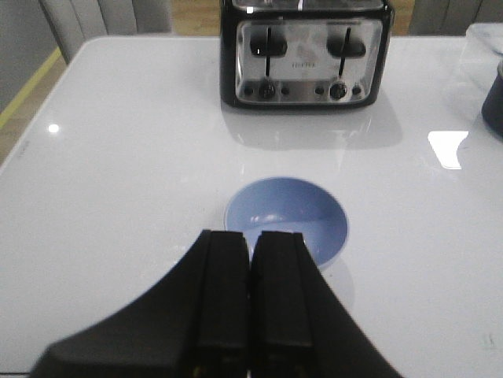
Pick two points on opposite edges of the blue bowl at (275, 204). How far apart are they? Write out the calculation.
Physical size ≈ 13.3 cm
Edges: (227, 206), (347, 230)
Apparent size = √((347 - 227)² + (230 - 206)²) = 122 px
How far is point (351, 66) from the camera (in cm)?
60.5
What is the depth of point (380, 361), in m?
0.068
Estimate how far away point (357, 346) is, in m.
0.071
